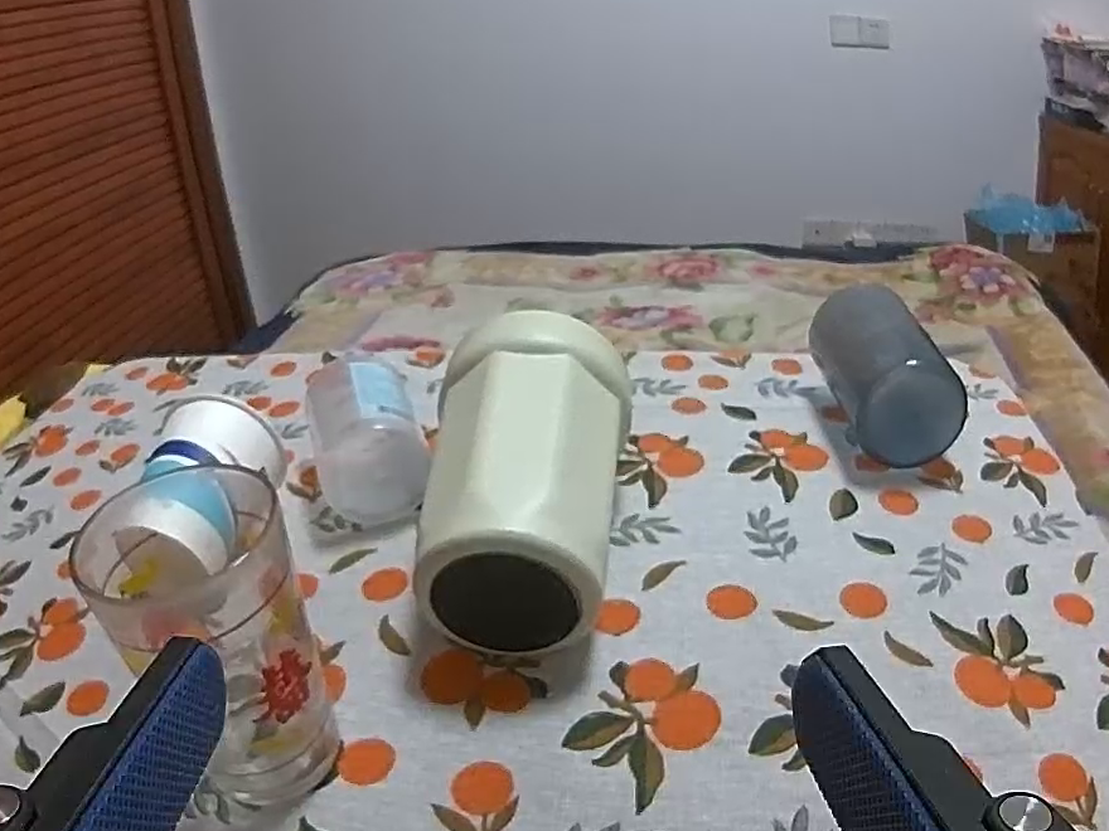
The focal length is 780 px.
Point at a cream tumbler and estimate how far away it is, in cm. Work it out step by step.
Location: (532, 398)
Endpoints: (432, 469), (614, 497)
Apparent span = √((614 − 432)² + (497 − 469)²) = 184 px
True span ≈ 7.0 cm
Depth = focal length × true span / apparent span = 780 × 7.0 / 184 = 29.7 cm
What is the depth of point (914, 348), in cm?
35.4
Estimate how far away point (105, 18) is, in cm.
102.3
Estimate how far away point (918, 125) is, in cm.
189.9
